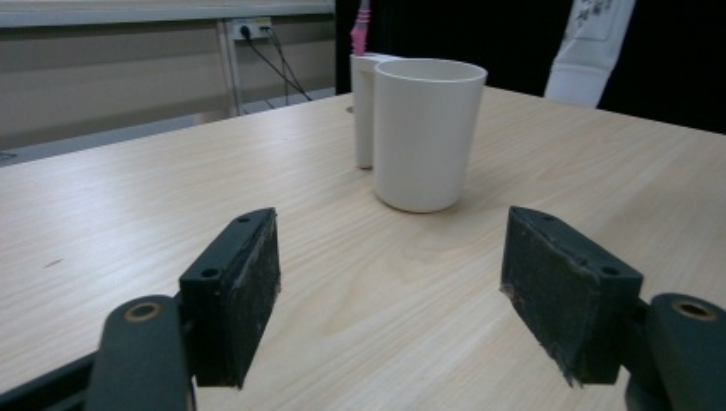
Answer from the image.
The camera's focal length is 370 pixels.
If you measured from the camera, would the point at <466, 384> or the cup near <425, 129> be closer?
Answer:
The point at <466, 384>.
Does the point at <31, 77> or the point at <149, 88> sit farther from the camera?
Answer:
The point at <149, 88>.
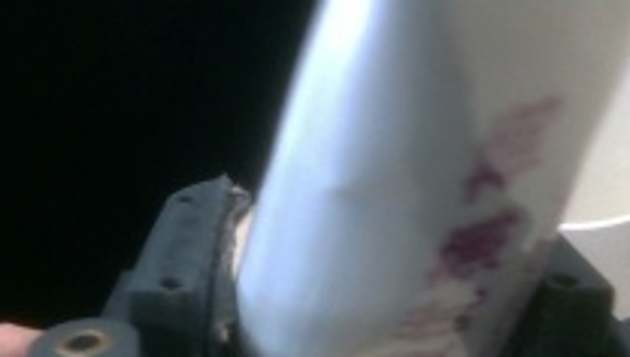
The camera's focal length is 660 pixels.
If you measured from the camera, would the point at <331, 237> or the point at <107, 228> be closer?
Answer:
The point at <331, 237>.
Does the tube near <443, 128> or the point at <201, 31> sit farther from the camera?
Answer:
The point at <201, 31>.
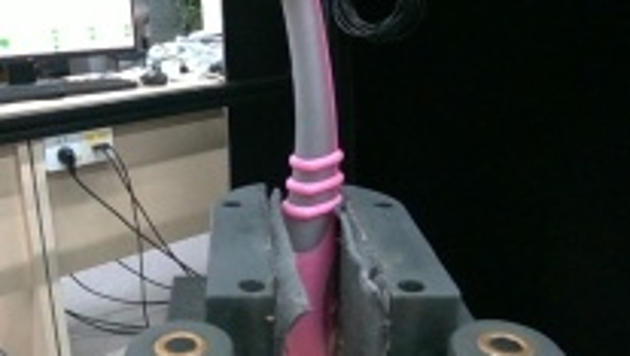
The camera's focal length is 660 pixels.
If you measured from the camera, would the point at <461, 333> or the toothbrush near <305, 226> be closer?
Answer:
The point at <461, 333>.
